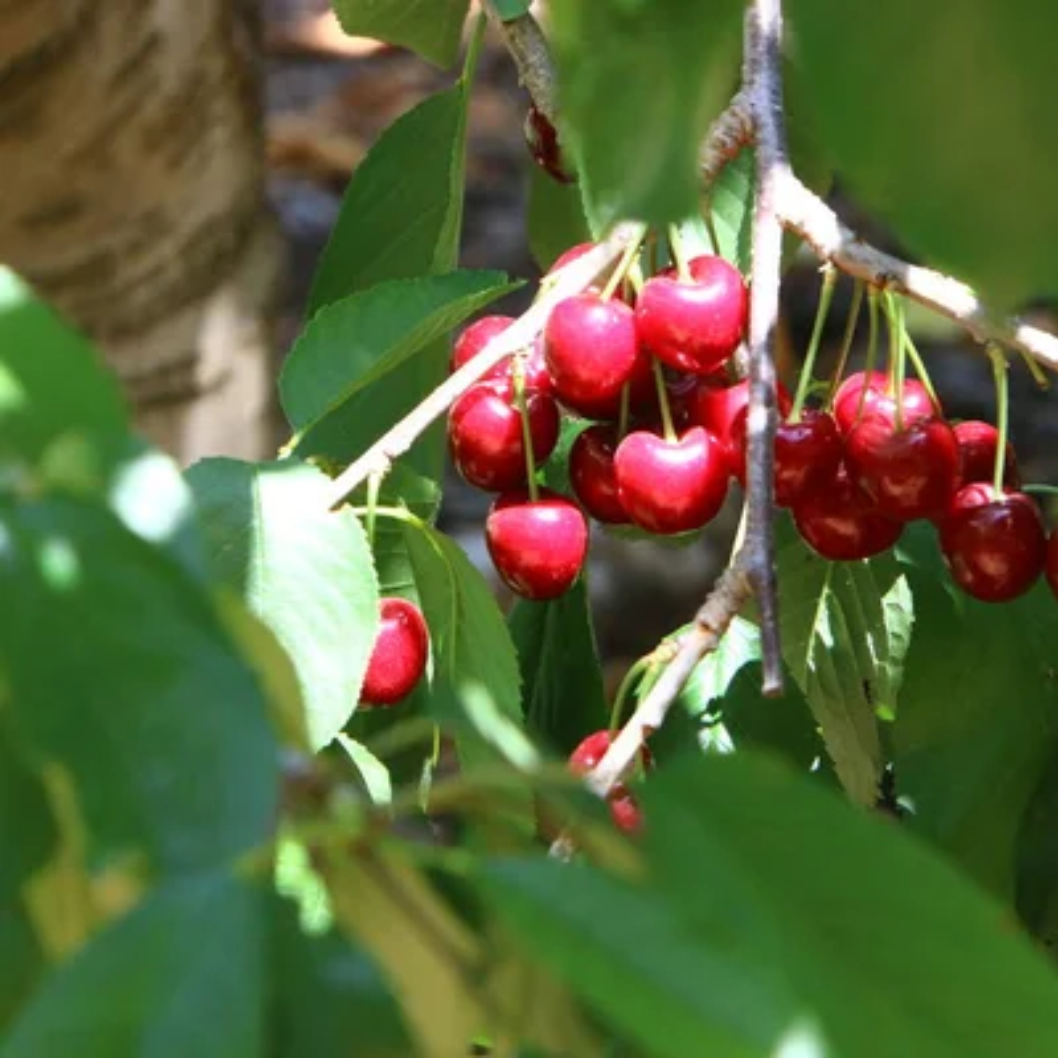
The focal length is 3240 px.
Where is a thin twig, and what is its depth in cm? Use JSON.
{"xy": [485, 361], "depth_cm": 63.0}
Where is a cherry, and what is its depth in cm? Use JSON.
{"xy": [593, 353], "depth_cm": 61.5}
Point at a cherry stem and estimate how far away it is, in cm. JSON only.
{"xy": [813, 339], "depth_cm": 64.1}
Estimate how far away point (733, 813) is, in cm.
39.6
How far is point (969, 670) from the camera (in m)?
0.664
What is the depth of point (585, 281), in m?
0.637
